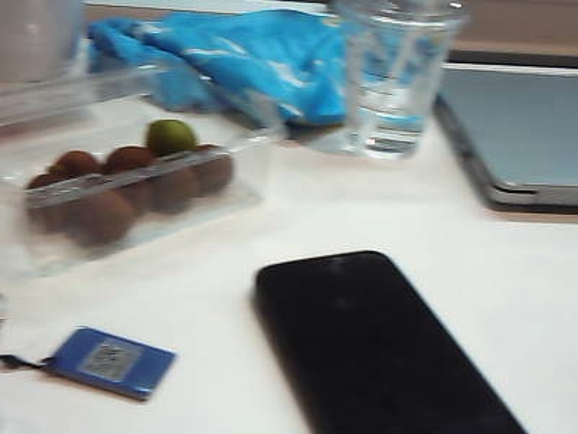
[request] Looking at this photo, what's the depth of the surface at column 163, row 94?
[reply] Roughly 53.6 cm.
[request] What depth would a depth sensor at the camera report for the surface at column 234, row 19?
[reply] 65.3 cm from the camera.
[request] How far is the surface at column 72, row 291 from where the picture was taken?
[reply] 34.0 cm or so.
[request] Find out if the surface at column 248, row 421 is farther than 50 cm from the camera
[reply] nope
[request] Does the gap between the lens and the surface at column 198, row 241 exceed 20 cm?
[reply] yep
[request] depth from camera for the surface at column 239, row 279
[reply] I'd say 35.7 cm.
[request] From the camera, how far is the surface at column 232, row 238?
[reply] Close to 39.1 cm.
